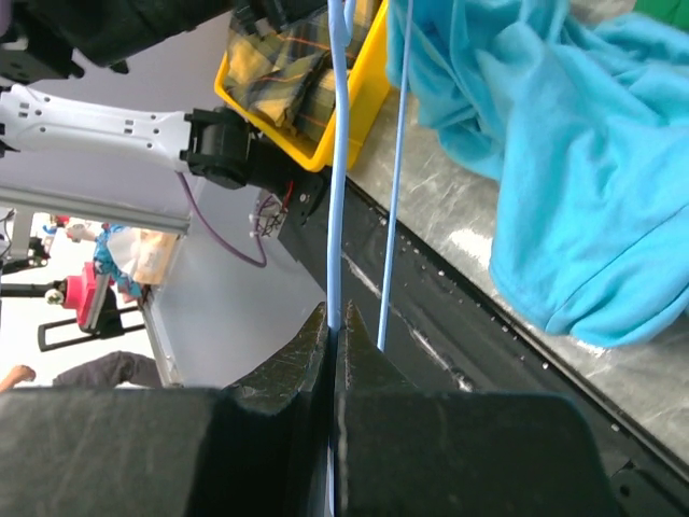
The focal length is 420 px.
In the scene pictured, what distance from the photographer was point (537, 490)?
2.9 cm

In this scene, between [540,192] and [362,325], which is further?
[540,192]

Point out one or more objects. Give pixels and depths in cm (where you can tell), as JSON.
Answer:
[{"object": "hanger", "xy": [339, 162]}, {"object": "t-shirt", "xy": [560, 162], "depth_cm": 26.2}]

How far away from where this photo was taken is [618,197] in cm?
23.5

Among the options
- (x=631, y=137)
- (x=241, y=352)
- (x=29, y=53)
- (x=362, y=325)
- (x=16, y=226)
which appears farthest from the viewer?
(x=16, y=226)

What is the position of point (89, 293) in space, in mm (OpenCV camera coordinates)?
(-841, 118, 1339)

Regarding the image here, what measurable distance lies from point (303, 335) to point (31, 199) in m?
0.81

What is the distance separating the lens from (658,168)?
224 mm

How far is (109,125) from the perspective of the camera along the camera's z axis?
473 millimetres

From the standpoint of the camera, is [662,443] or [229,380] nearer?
[662,443]

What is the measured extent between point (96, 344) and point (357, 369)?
2280 millimetres

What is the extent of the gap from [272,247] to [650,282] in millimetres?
485

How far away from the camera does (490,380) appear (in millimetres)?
347

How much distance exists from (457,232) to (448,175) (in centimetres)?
5.8

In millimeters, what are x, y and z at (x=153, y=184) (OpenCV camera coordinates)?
(-390, -140, 821)

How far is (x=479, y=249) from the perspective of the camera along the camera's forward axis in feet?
1.23

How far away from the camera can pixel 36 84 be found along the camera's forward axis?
2.039 ft

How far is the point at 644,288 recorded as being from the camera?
0.745 ft
